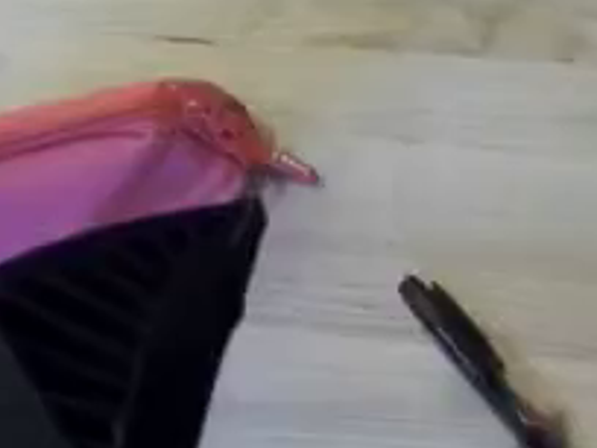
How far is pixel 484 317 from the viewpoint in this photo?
1.474ft

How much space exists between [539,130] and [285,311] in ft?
0.45

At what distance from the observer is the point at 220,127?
45.0cm

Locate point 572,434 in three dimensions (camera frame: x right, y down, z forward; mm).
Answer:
(109, 84, 424)

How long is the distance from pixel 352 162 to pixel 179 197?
3.12 inches

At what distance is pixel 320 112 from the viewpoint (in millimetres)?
503

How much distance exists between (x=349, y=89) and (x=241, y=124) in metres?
0.07

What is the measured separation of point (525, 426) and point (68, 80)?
0.28 metres

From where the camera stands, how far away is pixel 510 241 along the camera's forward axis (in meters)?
0.46

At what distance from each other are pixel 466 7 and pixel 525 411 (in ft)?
0.63

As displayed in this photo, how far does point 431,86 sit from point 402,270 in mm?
89

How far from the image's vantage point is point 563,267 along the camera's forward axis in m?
0.45

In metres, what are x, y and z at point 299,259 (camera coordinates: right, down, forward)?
(0.002, 0.015, 0.481)

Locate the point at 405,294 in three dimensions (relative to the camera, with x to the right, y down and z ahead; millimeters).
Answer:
(45, 30, 454)

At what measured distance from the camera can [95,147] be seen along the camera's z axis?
1.420 feet

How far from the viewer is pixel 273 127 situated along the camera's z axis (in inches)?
19.95

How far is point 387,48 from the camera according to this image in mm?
505

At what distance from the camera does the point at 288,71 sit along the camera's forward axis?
51.5 cm
